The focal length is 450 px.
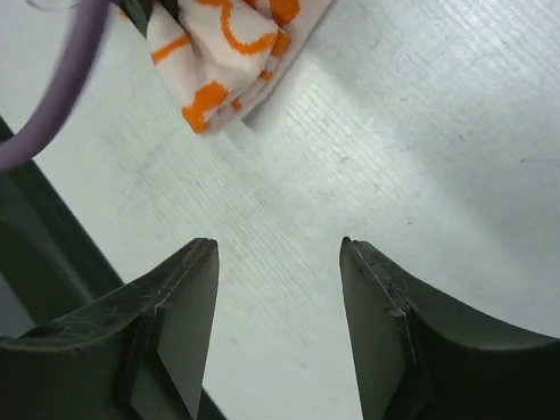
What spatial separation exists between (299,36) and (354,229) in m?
0.123

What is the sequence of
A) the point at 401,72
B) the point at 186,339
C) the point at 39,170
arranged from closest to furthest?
the point at 186,339 → the point at 401,72 → the point at 39,170

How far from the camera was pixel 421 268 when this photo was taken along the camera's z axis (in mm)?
270

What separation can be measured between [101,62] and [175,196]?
122 millimetres

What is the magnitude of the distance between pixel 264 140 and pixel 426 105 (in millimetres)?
105

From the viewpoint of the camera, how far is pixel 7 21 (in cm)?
38.1

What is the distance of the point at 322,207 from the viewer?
289mm

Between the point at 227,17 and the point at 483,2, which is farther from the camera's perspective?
the point at 227,17

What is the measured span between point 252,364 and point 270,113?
0.613 ft

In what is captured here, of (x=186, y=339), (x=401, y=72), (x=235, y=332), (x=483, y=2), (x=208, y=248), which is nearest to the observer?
(x=186, y=339)

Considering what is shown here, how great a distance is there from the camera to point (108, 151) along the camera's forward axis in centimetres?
36.0

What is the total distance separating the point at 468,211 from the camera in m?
0.251

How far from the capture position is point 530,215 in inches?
9.36

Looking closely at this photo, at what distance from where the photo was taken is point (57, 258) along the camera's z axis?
416 mm

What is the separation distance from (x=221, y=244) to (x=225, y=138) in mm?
78

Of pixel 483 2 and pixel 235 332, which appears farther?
pixel 235 332

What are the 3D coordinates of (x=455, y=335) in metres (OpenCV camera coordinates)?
(0.027, 0.019, 0.069)

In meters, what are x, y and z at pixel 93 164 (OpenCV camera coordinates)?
(-0.155, -0.038, 0.371)

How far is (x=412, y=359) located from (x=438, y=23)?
0.216 m

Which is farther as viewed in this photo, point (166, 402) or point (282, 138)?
point (282, 138)

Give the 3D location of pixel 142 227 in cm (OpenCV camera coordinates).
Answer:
(-11.0, 1.3, 36.1)

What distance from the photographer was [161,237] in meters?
0.354

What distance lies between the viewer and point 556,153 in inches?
8.91
